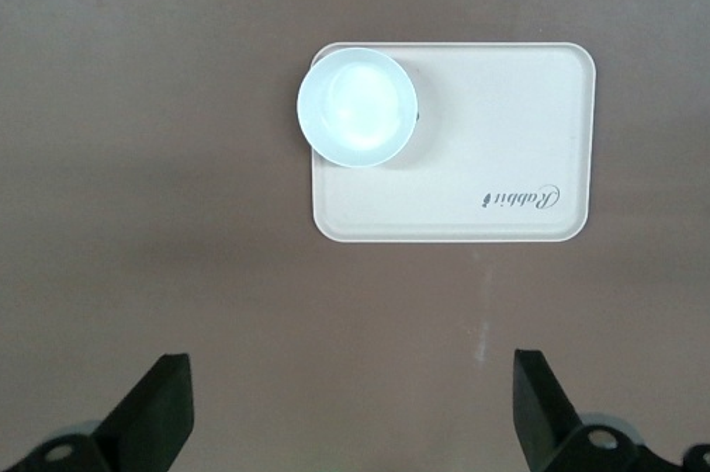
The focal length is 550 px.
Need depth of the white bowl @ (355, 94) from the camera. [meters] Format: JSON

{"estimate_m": 0.571}

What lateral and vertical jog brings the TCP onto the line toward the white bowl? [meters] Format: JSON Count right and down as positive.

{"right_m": -0.027, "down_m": -0.091}

